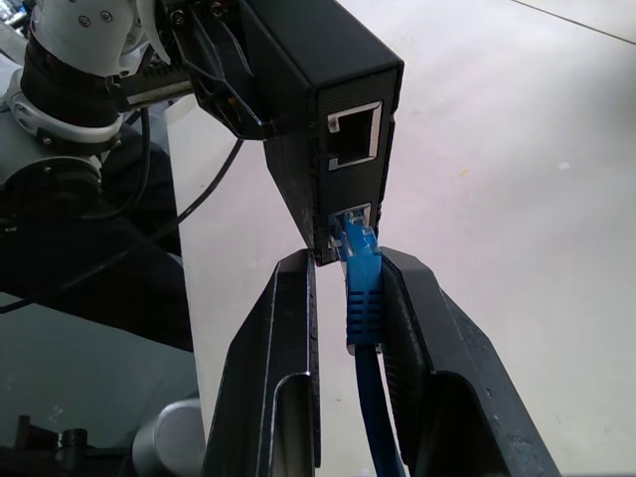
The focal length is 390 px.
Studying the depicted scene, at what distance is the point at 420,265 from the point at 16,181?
0.794 feet

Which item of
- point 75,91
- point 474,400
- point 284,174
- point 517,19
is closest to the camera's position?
point 474,400

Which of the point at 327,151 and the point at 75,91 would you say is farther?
the point at 75,91

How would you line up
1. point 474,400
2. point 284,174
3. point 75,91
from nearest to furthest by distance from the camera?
1. point 474,400
2. point 284,174
3. point 75,91

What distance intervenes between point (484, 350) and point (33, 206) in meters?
0.270

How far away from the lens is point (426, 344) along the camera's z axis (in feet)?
0.203

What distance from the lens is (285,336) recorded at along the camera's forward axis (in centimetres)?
6.5

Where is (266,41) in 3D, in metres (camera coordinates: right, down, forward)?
(-0.010, -0.043, 0.086)

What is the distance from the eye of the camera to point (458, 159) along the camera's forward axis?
25.4 cm

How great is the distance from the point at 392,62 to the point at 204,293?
24.6 centimetres

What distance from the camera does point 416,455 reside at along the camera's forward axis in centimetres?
6.6

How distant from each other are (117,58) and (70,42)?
0.022m

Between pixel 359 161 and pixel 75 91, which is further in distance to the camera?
pixel 75 91

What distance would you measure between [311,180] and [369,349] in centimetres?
3.8

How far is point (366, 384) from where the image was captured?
79 mm

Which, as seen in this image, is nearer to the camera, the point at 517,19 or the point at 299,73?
the point at 299,73

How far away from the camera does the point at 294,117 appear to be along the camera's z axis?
0.084 metres

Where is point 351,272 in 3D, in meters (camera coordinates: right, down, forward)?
(0.008, 0.008, 0.085)

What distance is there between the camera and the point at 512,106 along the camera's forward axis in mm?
256

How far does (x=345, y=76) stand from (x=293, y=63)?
11 mm

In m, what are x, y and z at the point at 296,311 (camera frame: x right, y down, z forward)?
(-0.003, 0.013, 0.070)

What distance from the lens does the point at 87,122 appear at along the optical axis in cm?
22.7

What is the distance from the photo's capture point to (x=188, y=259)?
305 millimetres
